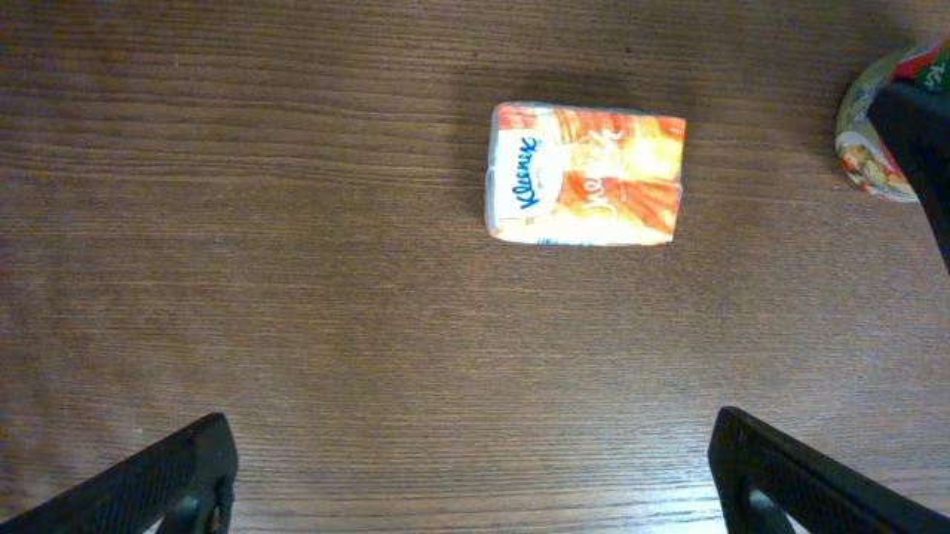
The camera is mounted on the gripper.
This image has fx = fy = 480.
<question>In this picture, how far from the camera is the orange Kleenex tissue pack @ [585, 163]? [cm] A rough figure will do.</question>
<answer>about 19 centimetres</answer>
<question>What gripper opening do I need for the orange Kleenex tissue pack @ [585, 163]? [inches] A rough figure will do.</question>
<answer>about 2 inches</answer>
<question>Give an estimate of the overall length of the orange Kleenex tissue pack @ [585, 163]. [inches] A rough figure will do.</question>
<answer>about 3 inches</answer>
